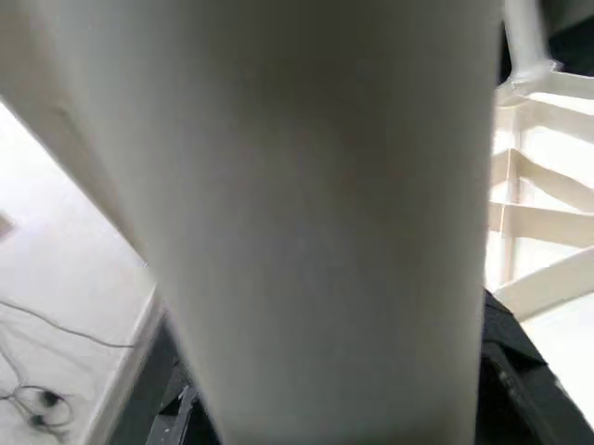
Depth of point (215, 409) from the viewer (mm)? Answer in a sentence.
Seen from the camera, point (215, 409) lies at a depth of 62 millimetres.

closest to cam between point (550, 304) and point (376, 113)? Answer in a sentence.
In the depth comparison of point (550, 304) and point (376, 113), the closer one is point (376, 113).

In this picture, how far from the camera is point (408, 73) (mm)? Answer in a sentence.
Point (408, 73) sits 41 millimetres from the camera.

